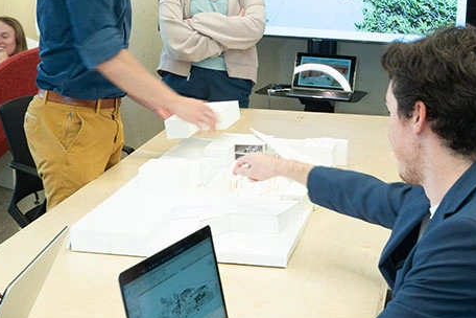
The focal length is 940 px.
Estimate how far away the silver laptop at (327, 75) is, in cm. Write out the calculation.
Edges: (292, 78), (355, 78)
True span ~ 33.7 cm
Apparent span = 355 - 292 = 63 px
Depth = focal length * true span / apparent span = 940 * 33.7 / 63 = 502.8 cm
